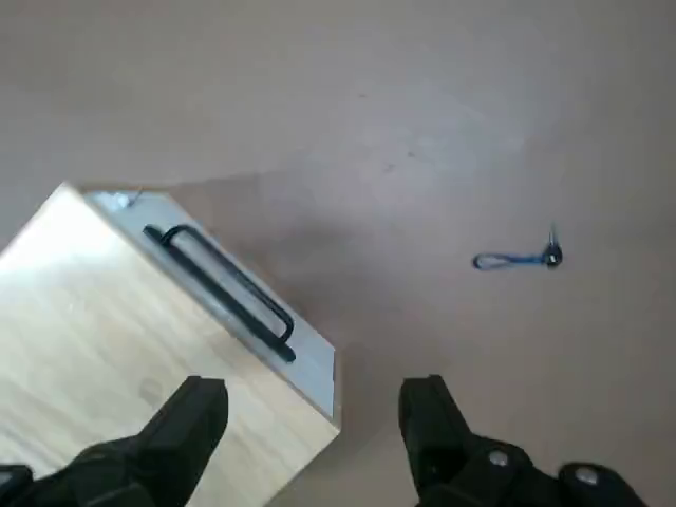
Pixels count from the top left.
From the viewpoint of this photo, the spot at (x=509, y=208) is 566 mm away.
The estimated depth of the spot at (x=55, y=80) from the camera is 545 mm.
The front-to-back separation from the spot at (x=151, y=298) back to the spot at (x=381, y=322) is 215 mm.
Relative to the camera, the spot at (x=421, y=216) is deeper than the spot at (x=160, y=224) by 113 mm.
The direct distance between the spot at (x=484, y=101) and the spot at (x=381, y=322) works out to 334 mm.
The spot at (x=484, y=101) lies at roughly 545 mm from the camera.
